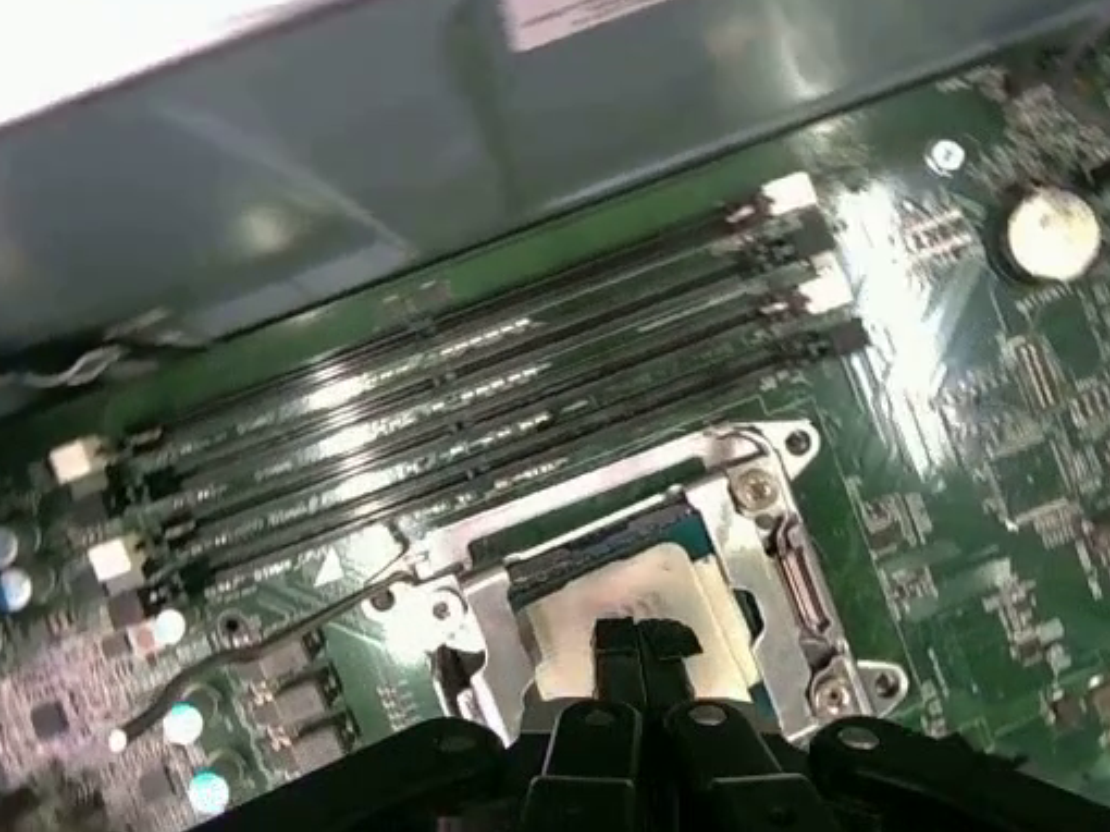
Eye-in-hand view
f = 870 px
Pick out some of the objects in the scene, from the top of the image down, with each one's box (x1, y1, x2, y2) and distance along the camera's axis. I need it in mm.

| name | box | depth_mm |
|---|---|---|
| black memory slot | [163, 211, 742, 438] | 182 |
| black memory slot | [172, 268, 751, 479] | 183 |
| black memory slot | [172, 309, 757, 551] | 183 |
| black memory slot | [178, 333, 825, 595] | 184 |
| black cable | [109, 545, 407, 754] | 181 |

